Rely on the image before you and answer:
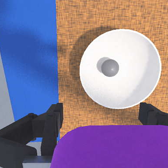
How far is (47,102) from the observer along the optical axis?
41.3 centimetres

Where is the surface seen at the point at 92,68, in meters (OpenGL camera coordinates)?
(0.022, 0.038, -0.374)

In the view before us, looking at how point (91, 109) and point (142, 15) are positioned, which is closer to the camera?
point (142, 15)

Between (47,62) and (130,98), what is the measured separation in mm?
227

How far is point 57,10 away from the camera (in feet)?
1.17

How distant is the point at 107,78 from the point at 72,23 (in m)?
0.16

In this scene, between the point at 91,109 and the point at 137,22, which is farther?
the point at 91,109

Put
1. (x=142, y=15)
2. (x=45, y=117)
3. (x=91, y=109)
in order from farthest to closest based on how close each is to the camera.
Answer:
(x=91, y=109) > (x=142, y=15) > (x=45, y=117)

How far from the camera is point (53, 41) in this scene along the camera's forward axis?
374 mm

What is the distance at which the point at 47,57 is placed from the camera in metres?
0.38

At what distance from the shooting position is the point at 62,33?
0.37 meters

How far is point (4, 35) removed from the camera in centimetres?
37.4

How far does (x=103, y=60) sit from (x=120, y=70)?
0.05 m

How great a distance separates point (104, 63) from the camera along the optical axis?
1.138ft

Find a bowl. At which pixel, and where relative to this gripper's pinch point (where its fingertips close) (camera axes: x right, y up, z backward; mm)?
(131,73), offset (103, 51, -239)

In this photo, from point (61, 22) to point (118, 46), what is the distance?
0.492ft

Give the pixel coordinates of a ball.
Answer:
(109, 68)

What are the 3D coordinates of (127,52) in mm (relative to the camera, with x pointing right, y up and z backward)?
(105, 76, -368)

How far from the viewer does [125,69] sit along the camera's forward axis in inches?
14.99
